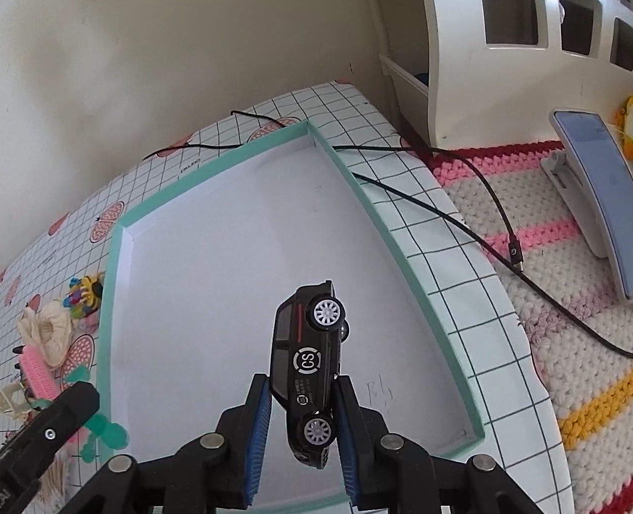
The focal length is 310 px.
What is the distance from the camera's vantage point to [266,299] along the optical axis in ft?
0.685

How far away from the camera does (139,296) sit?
0.247 m

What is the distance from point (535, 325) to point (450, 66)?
0.621 ft

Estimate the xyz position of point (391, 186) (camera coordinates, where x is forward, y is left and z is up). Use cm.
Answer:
(24.8, -6.2, 6.0)

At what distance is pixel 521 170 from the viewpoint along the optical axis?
0.232 meters

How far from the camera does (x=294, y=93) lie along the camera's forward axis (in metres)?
0.405

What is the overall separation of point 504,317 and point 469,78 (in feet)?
0.594

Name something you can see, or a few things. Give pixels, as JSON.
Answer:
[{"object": "black cable", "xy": [499, 203]}, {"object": "phone", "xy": [612, 211]}, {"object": "striped knitted mat", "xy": [592, 350]}, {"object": "white shelf", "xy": [537, 35]}]

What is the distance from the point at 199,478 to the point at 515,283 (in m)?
0.209

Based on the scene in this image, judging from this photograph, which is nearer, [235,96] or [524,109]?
[524,109]

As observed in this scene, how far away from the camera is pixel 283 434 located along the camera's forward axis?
15.4 centimetres

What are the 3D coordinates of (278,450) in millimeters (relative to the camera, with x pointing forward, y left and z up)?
(149, 21, -109)

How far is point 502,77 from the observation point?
19.3 cm

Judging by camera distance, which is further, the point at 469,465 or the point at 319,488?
the point at 319,488

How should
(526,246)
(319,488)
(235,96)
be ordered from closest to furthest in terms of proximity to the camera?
(319,488)
(526,246)
(235,96)

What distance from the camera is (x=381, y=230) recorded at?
193 mm

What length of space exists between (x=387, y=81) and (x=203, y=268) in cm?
43.8

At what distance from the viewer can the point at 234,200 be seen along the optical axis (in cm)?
28.1
